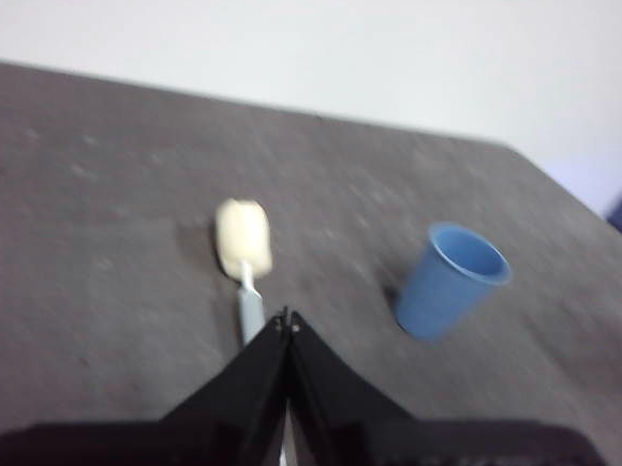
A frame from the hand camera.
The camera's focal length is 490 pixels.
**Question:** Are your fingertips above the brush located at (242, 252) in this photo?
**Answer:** no

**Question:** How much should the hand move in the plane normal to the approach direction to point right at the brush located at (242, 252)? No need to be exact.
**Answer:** left by 4 cm / down by 12 cm

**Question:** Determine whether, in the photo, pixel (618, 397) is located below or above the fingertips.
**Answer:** below

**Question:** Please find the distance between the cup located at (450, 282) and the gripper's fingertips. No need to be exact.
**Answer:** 36 cm

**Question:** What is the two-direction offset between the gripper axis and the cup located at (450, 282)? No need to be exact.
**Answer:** right by 15 cm / down by 14 cm

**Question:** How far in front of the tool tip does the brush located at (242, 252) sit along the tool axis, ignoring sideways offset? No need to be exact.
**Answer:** 33 cm

